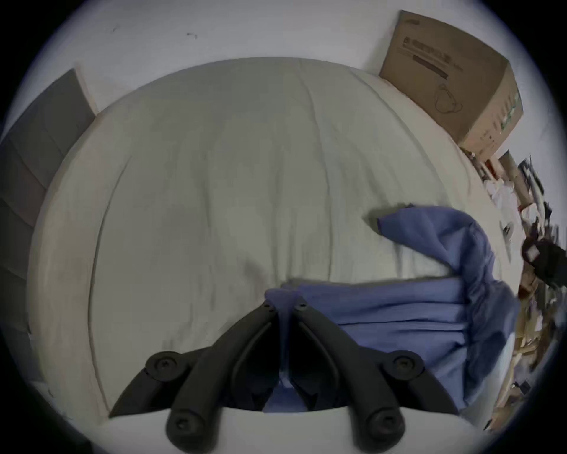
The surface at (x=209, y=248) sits 129mm from the camera.
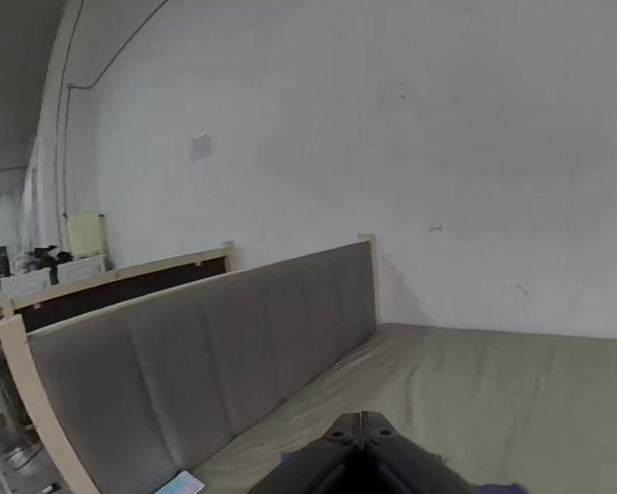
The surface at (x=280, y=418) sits 656mm from the camera.
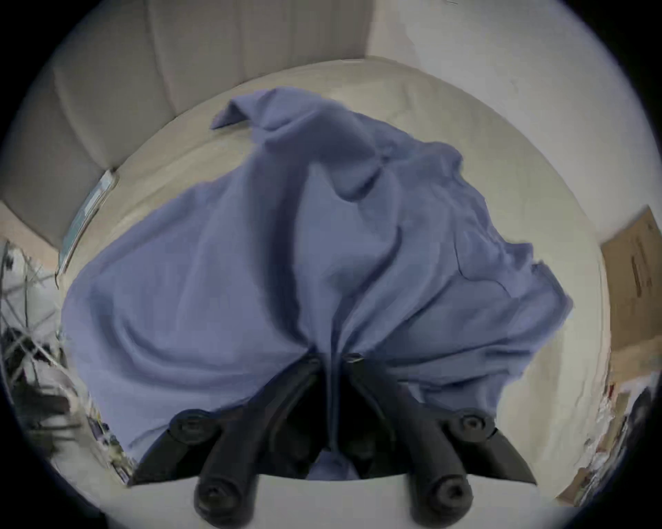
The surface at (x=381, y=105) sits 228mm from the camera.
